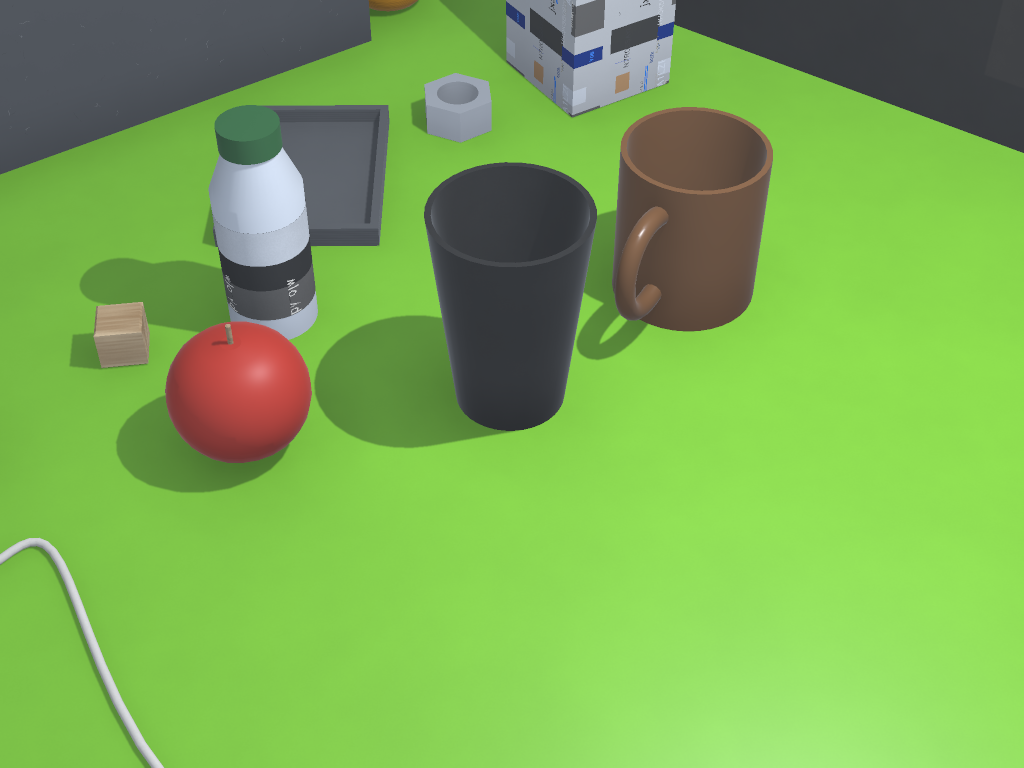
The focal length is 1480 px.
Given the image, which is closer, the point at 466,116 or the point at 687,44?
the point at 466,116

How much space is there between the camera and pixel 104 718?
590 mm

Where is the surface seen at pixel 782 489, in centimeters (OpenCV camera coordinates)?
(12.4, 4.8, 67.9)

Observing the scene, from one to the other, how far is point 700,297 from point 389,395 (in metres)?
0.16

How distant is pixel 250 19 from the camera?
89.8cm

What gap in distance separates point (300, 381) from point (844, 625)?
0.853ft

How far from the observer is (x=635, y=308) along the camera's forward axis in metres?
0.72

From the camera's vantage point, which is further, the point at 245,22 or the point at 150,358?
the point at 245,22

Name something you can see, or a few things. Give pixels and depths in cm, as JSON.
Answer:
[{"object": "cup", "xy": [510, 303], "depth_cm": 63.9}, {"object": "nut", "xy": [458, 107], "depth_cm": 87.0}]

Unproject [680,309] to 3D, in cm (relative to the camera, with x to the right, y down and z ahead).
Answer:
(8.5, -3.8, 74.8)

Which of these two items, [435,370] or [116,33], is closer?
[435,370]

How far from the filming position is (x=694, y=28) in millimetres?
1111

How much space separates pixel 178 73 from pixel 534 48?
21.5 centimetres

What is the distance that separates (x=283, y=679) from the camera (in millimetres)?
603

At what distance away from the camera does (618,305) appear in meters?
0.71

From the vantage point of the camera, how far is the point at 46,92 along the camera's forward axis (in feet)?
2.77

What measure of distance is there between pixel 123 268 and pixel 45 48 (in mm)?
140

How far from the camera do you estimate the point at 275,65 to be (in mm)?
928
